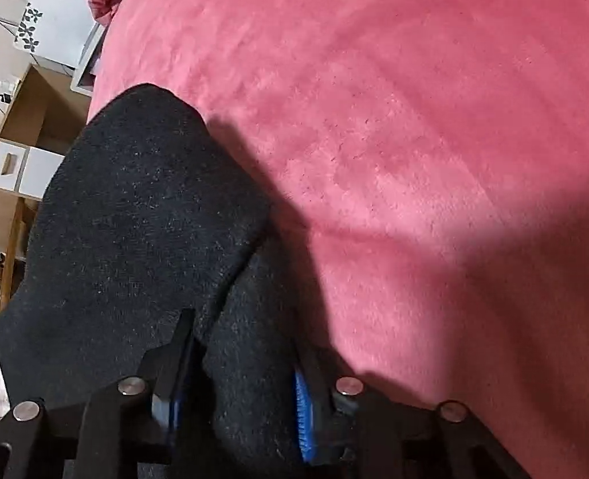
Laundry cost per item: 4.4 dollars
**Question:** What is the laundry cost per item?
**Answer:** 4.4 dollars

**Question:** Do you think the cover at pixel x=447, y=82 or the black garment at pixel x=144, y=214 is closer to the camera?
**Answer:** the cover

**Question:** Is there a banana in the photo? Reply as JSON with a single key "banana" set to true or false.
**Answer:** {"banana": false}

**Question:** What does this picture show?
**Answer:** A gripper with dark fingers is at a piece of black fabric lying on a pinkish-red cloth surface, with some furniture in the top left corner.

